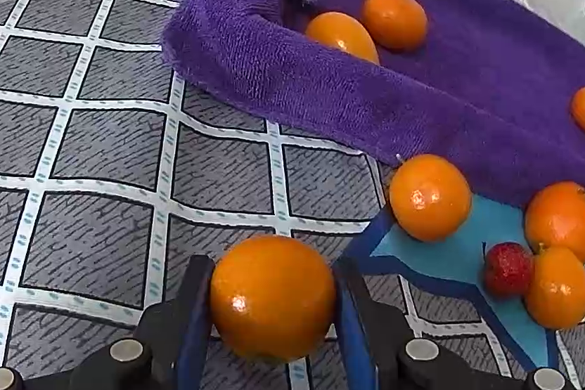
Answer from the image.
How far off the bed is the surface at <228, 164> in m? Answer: 0.000
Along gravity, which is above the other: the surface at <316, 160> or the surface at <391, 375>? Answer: surface at <391, 375>
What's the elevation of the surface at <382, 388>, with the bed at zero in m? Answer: 0.046
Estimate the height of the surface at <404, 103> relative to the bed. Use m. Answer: 0.029
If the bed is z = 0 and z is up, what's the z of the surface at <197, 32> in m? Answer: 0.020
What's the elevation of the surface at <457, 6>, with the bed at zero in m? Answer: 0.016
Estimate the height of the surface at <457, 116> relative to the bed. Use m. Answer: 0.032
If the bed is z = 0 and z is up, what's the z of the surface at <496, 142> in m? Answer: 0.029
